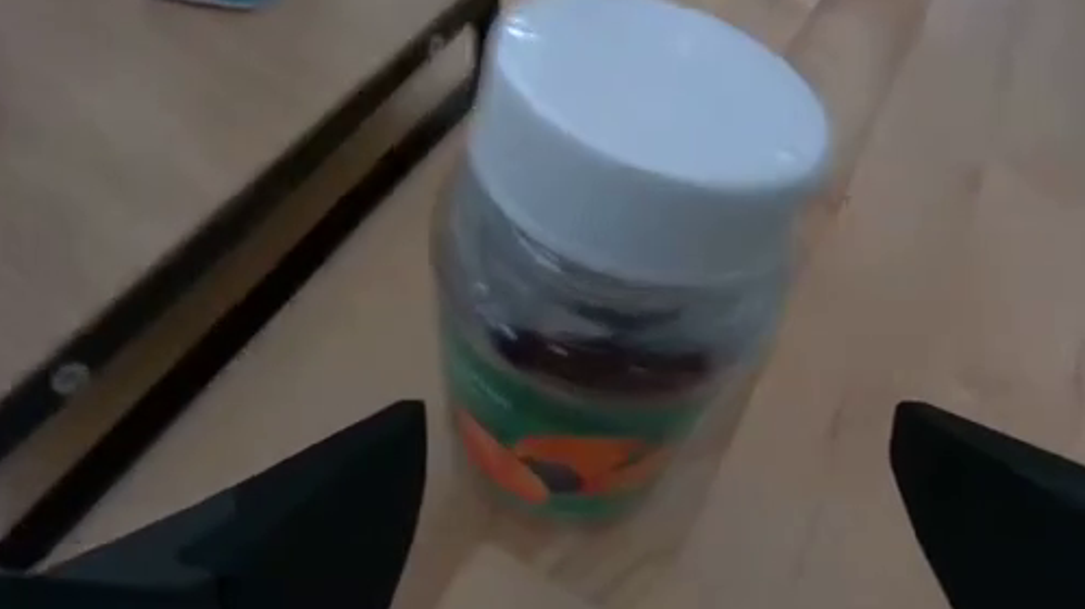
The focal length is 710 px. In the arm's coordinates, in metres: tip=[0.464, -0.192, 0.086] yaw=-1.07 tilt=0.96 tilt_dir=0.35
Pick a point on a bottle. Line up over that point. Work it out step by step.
Bottle: pixel (625, 266)
Where the gripper would land: (581, 574)
Gap right in the picture: about -0.012 m (measured parallel to the ground, though from here the point appears right of the landing spot)
Gap up in the picture: about 0.015 m
Picture right, in the arm's axes = (cos(yaw), sin(yaw)) = (cos(-1.07), sin(-1.07)) = (0.480, -0.877)
Picture up, in the arm's axes = (-sin(yaw), cos(yaw)) = (0.877, 0.480)
Move = gap right * picture right + gap up * picture up = -0.012 * (0.480, -0.877) + 0.015 * (0.877, 0.480) = (0.007, 0.018) m
Target = tip + move = (0.464, -0.192) + (0.007, 0.018) = (0.471, -0.174) m
Distance to move = sqrt(0.007^2 + 0.018^2) = 0.019 m
Lined up already (within 0.02 m)? 0.019 < 0.02, so yes
